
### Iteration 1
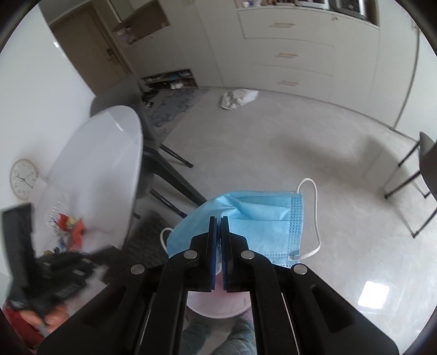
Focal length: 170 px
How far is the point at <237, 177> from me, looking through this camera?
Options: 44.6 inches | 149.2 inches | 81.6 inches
44.6 inches
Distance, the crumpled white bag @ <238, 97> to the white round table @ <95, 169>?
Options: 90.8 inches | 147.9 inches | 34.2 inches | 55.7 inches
55.7 inches
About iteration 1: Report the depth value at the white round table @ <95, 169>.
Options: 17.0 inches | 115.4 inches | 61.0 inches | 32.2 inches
17.0 inches
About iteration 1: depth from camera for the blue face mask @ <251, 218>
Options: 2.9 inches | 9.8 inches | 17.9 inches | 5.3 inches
5.3 inches

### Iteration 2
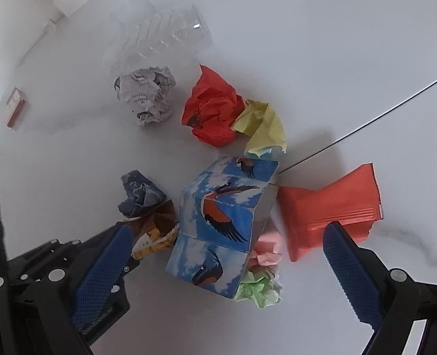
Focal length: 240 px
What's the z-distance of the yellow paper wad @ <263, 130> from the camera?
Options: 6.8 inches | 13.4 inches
6.8 inches

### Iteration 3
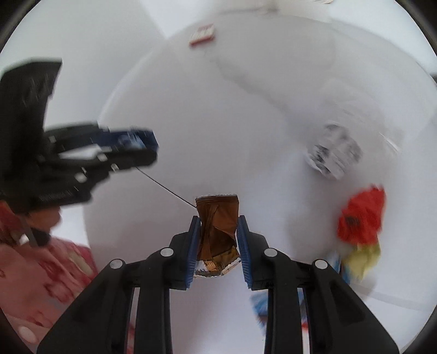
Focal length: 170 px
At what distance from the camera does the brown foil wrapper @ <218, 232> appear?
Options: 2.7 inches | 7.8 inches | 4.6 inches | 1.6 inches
4.6 inches
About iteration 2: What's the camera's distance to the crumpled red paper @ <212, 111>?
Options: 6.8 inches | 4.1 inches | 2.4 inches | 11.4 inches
6.8 inches
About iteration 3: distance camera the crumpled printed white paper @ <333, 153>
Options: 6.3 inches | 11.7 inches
6.3 inches
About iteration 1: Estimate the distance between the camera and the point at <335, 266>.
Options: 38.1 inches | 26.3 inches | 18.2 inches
26.3 inches
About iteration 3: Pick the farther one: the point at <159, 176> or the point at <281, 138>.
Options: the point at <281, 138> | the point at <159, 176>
the point at <159, 176>
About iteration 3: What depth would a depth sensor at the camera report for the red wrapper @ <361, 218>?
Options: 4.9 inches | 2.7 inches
4.9 inches
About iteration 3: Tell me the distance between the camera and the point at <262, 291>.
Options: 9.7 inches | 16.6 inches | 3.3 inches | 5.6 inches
5.6 inches
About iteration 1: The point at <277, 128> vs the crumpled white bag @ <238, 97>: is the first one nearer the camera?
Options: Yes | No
Yes
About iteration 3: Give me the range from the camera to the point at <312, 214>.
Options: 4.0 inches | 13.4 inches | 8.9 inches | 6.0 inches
6.0 inches
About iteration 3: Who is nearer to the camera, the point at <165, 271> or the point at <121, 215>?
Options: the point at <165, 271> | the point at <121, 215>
the point at <165, 271>
